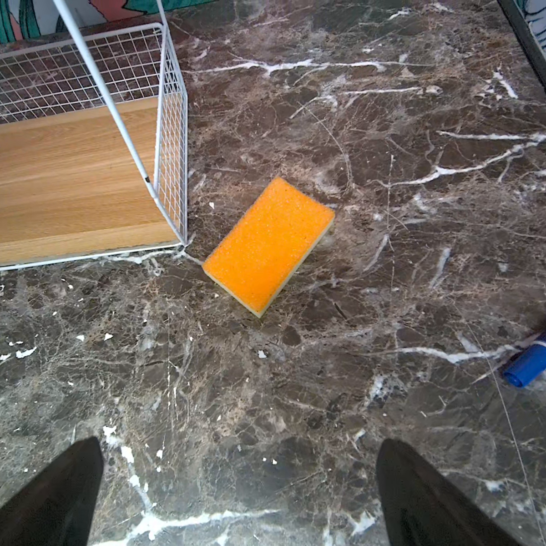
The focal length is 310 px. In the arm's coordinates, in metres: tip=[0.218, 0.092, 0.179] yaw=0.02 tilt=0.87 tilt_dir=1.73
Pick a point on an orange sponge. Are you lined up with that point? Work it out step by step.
Orange sponge: pixel (269, 246)
Spot straight below the gripper: (267, 432)
Offset right in the picture: about 0.010 m
Offset up in the picture: about 0.148 m
Picture right, in the arm's axes = (cos(yaw), sin(yaw)) = (cos(0.02), sin(0.02)) = (1.000, 0.020)
Picture up, in the arm's axes = (-sin(yaw), cos(yaw)) = (-0.020, 1.000)
Move = offset right * picture right + offset up * picture up = 0.010 * (1.000, 0.020) + 0.148 * (-0.020, 1.000) = (0.007, 0.148) m
New position = tip + move = (0.218, 0.092) + (0.007, 0.148) = (0.225, 0.240) m
Distance to move = sqrt(0.007^2 + 0.148^2) = 0.148 m
Lined up (within 0.02 m)? 0.148 >= 0.02, so no
